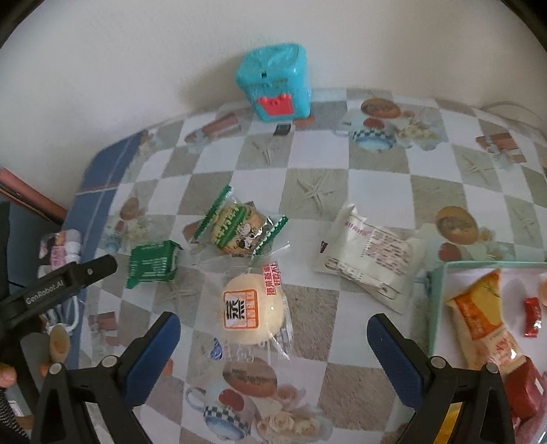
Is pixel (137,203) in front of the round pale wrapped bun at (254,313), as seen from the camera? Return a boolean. false
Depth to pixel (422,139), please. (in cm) 21.4 centimeters
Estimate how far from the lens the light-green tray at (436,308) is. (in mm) 124 millimeters
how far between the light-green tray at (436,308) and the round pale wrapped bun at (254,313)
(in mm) 136 millimeters
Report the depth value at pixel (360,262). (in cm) 16.4 centimeters
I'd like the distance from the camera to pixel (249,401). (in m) 0.155 meters
